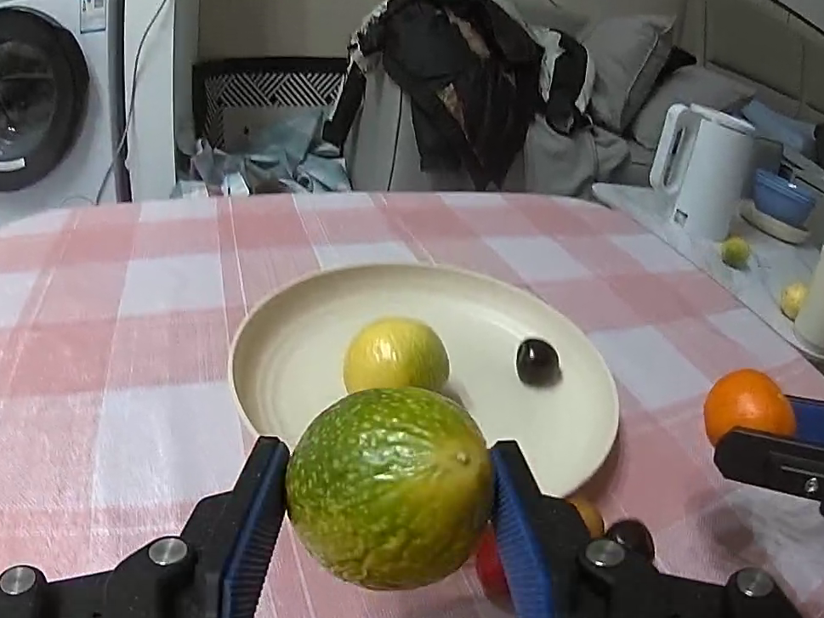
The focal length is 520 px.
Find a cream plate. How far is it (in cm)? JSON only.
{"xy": [580, 455], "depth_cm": 23.1}
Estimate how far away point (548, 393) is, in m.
0.28
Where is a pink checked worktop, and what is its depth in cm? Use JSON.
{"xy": [61, 429], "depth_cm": 21.9}
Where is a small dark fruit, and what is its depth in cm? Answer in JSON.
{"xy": [537, 361], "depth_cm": 27.7}
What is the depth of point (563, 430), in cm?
25.4
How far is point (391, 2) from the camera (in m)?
1.08
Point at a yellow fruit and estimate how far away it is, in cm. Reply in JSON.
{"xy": [397, 359], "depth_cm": 22.5}
